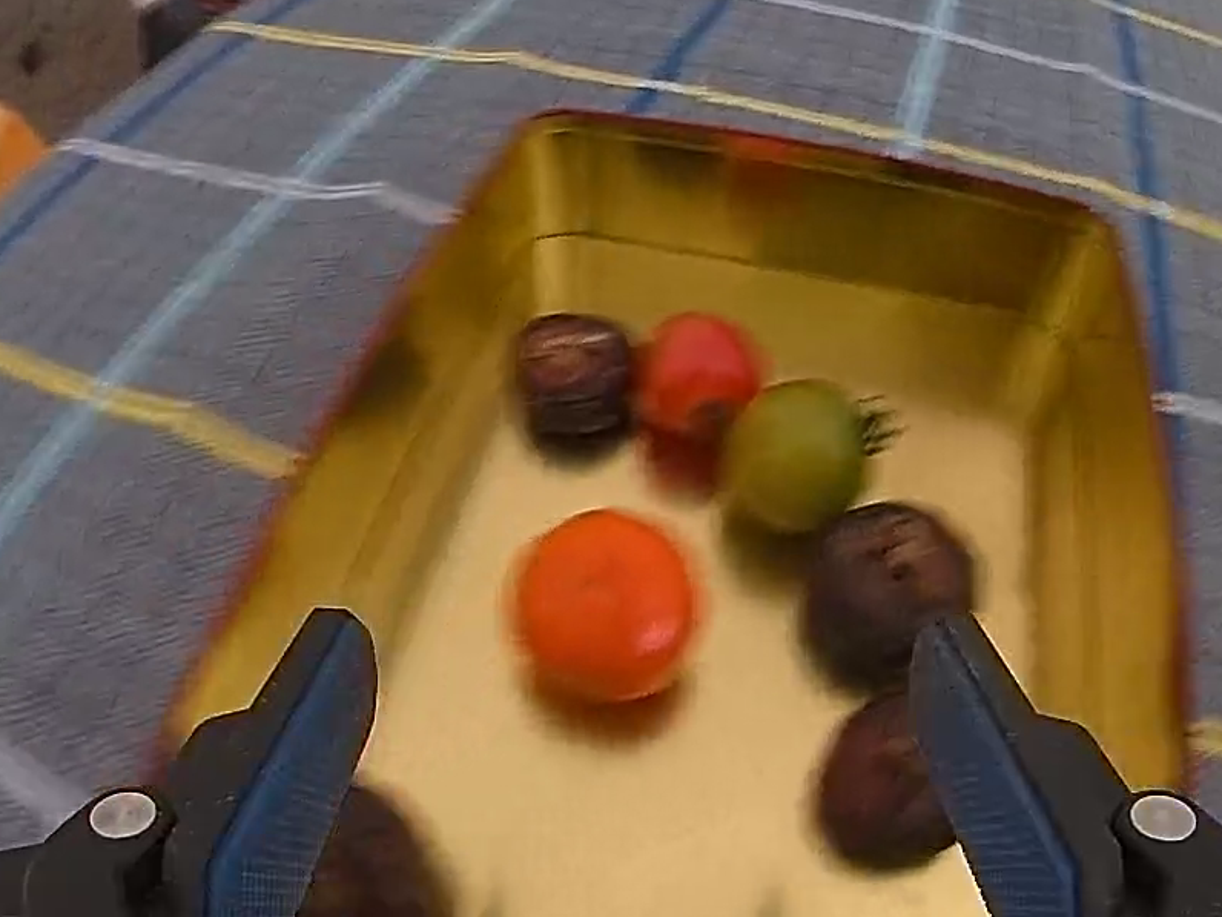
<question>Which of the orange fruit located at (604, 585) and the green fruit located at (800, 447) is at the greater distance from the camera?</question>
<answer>The green fruit is further away.</answer>
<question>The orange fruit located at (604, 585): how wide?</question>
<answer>About 0.037 m.</answer>
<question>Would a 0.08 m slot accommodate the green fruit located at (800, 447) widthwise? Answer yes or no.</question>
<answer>yes</answer>
